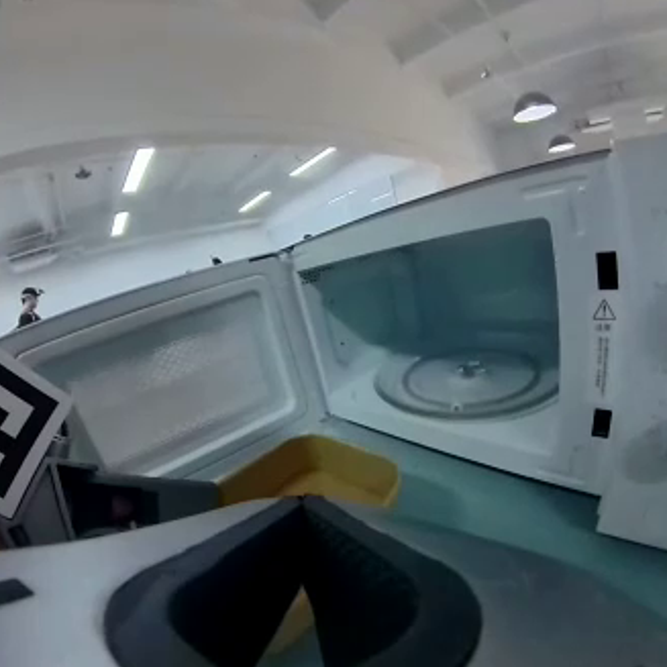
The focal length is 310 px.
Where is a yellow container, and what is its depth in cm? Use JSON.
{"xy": [331, 472], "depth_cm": 26.9}
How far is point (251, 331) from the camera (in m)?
0.38
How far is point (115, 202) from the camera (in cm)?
409.0
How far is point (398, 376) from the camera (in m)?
0.42
